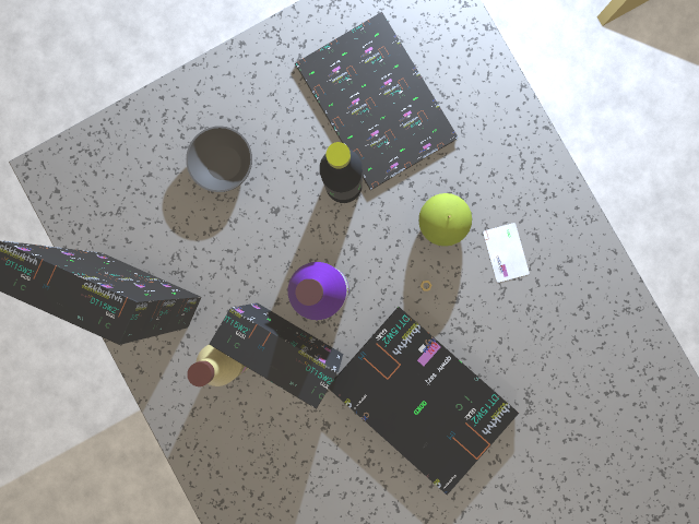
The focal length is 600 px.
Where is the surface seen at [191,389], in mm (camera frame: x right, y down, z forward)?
(-254, 205, 970)

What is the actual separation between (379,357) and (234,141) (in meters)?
0.416

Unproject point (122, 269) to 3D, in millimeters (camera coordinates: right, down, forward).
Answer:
(-339, 11, 901)

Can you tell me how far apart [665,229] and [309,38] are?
1.346 meters

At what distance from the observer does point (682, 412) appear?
952mm

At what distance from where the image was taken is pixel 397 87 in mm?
970

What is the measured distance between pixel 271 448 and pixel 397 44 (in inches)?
26.78

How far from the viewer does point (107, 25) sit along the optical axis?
1.882m

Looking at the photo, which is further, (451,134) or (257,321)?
(451,134)

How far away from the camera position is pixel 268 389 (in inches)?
38.07

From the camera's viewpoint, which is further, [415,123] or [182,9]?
[182,9]

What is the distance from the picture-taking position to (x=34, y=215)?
6.116 ft

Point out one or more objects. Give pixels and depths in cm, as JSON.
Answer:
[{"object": "bowl", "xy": [218, 158], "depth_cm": 97.8}, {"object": "book", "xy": [376, 99], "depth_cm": 97.0}, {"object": "box", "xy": [94, 292], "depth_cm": 69.9}, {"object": "bottle", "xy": [341, 173], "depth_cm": 79.0}]

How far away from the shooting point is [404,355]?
0.940m

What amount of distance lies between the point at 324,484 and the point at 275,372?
0.953 feet

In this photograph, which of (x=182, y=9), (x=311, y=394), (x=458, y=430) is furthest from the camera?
(x=182, y=9)

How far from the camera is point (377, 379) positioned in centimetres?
93.9

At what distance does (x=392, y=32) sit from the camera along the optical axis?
0.973 metres
